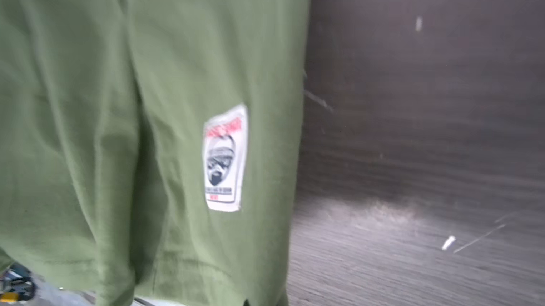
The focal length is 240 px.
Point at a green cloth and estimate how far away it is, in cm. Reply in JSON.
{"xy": [130, 46], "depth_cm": 13.8}
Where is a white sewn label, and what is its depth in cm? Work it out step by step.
Pixel: (226, 130)
Edge pixels: (221, 211), (226, 112)
Span in pixels = √((226 − 221)² + (211 − 112)²) = 99 px
True span ≈ 4.9 cm
Distance from the camera = focal length × true span / span in pixels = 240 × 4.9 / 99 = 11.9 cm
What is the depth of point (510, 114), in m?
0.10
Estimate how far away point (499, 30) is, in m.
0.09
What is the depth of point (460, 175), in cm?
11.3
